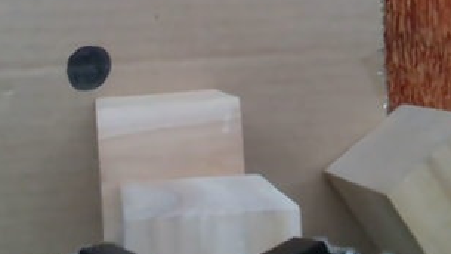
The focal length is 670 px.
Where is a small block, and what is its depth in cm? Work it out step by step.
Location: (204, 222)
Edges: (124, 229), (298, 220)
Size in the image = sqrt((298 - 124)**2 + (229 - 220)**2) = 174 px
Physical size ~ 5.8 cm
Distance from the camera = focal length * physical size / size in the image = 670 * 5.8 / 174 = 22.3 cm
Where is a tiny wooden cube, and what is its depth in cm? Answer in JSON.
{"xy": [425, 180], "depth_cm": 29.8}
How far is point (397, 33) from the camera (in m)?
0.364
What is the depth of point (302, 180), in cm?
35.1
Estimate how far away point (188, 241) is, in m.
0.220
